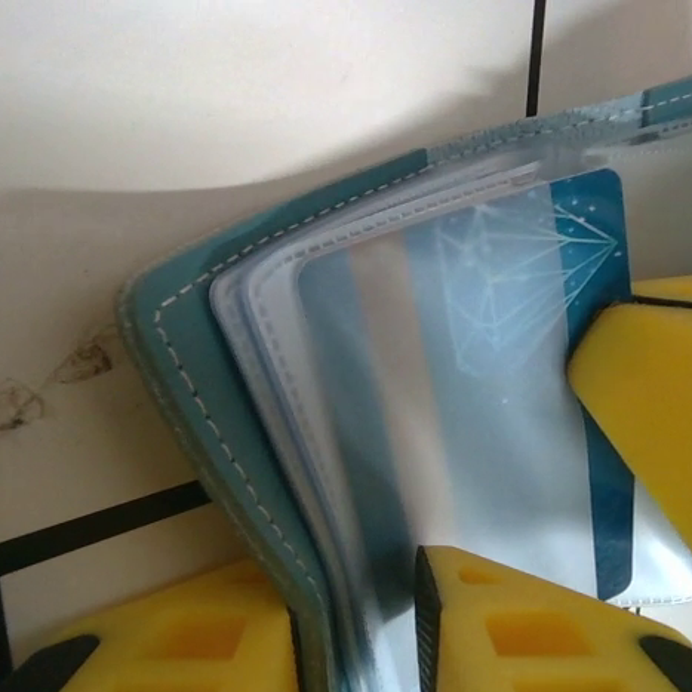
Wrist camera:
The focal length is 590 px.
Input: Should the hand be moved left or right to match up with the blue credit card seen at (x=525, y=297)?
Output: Right
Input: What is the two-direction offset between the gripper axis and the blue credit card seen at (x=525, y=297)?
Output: 2.5 cm to the right and 4.0 cm up
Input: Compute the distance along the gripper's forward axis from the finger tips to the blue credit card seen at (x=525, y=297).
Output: 1.9 cm
